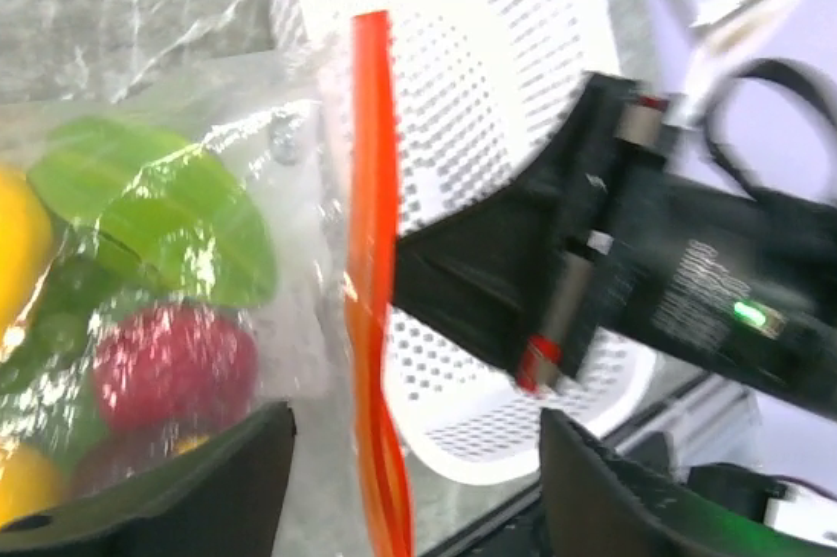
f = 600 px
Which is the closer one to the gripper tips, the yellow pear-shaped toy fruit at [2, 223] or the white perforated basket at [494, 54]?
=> The yellow pear-shaped toy fruit is the nearer one.
